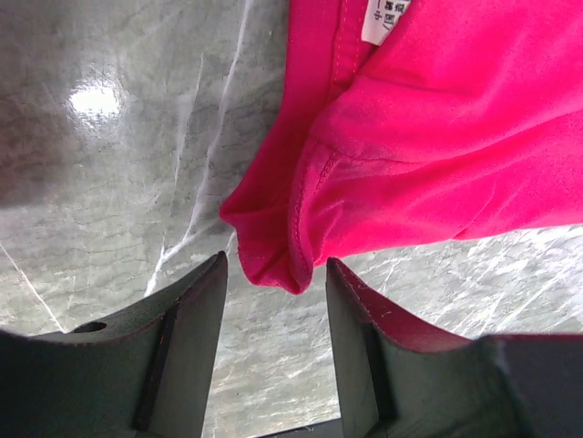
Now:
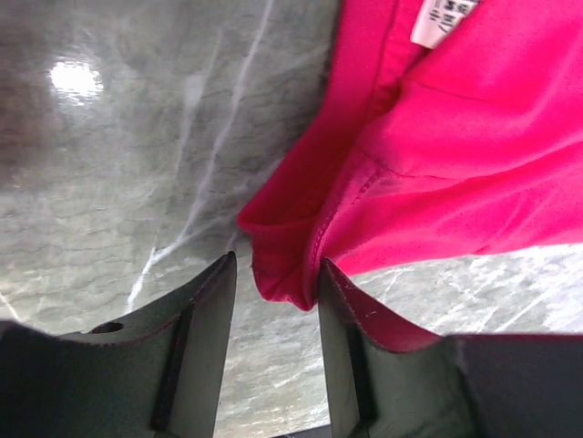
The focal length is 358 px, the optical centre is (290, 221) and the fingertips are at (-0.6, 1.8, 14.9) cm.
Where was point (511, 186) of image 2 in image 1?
[480, 169]
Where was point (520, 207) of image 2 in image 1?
[495, 190]
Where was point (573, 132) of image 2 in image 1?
[533, 115]
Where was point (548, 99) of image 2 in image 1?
[501, 84]
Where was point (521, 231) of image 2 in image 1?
[501, 214]
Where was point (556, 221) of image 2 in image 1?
[538, 204]
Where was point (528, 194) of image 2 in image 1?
[502, 177]
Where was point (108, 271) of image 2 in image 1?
[125, 270]
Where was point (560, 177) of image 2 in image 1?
[532, 159]
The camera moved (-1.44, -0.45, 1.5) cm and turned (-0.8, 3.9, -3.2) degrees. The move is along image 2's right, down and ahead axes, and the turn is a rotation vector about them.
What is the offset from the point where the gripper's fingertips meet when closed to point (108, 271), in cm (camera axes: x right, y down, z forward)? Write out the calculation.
Match in image 1: (125, 270)
Lens distortion: small
Corrected for the turn = (125, 270) rotated by (0.8, -3.9, 3.2) degrees = (92, 256)
Parallax in x = 92 - 108 = -16 px
Pixels from centre = 92 - 290 = -198 px
Depth = (focal length * move right - pixels from centre * move ahead) / parallax = (358 * (-1.44) - (-198) * 1.5) / (-16) = (-515.52 - (-297)) / (-16) = -218.52 / (-16) = 13.7 cm
Right of the camera = (x - centre x) * depth / focal length = (108 - 290) * 13.7 / 358 = -7.0 cm
Down from the camera = (y - centre y) * depth / focal length = (271 - 221) * 13.7 / 358 = 1.9 cm
Offset = (right, down, depth) - fingertips = (-7.0, 1.9, 13.7) - (-0.6, 1.8, 14.9) = (-6.4, 0.1, -1.2) cm
Is that point where the fingertips would close? no
